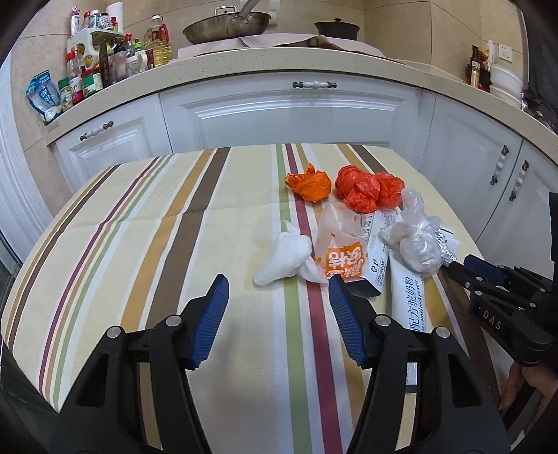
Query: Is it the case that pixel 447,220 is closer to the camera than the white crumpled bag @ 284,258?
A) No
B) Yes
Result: A
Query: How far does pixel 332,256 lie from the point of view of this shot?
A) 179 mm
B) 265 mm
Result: A
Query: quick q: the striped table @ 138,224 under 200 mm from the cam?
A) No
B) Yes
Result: A
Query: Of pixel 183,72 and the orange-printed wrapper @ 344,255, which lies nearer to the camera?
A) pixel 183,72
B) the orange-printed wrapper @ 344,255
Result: B
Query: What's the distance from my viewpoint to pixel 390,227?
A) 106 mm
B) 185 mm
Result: B
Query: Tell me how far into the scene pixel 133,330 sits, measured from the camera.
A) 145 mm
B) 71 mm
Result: A
